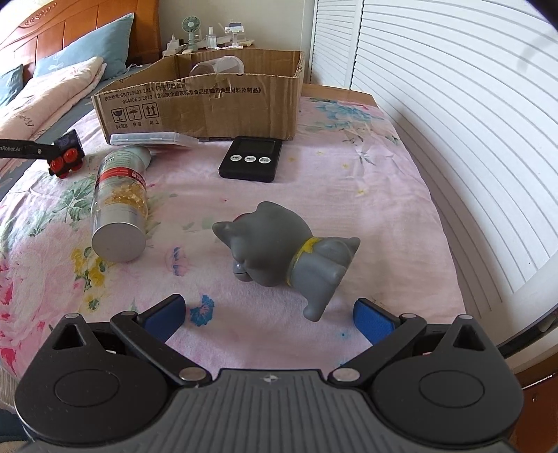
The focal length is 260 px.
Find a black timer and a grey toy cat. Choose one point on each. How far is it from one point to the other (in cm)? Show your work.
Black timer: pixel (251, 157), depth ≈ 24.1 cm
Grey toy cat: pixel (279, 247), depth ≈ 13.5 cm
Gap across the image ≈ 8.6 cm
Depth gap = 24.1 - 13.5 = 10.6 cm
Total distance = sqrt(gap across the image^2 + depth gap^2) = sqrt(8.6^2 + 10.6^2) = 13.6 cm
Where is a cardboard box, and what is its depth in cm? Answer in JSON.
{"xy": [209, 105], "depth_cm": 24.3}
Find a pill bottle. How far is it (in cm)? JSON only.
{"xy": [120, 199], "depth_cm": 15.8}
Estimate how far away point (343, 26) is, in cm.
69.3
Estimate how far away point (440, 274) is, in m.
0.166
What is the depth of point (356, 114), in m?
0.340
